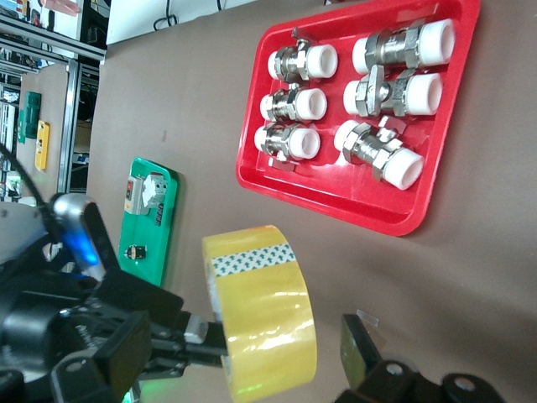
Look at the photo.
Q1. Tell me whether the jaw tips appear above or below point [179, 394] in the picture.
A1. above

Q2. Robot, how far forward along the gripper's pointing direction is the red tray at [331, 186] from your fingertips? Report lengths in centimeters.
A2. 29.3

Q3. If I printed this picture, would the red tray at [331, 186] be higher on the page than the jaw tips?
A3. yes

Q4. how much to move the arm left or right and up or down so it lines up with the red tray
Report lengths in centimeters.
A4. 9.7 to the right / 4.8 up

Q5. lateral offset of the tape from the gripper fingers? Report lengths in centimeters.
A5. 0.5 to the right

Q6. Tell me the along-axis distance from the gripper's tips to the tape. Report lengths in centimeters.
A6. 4.4

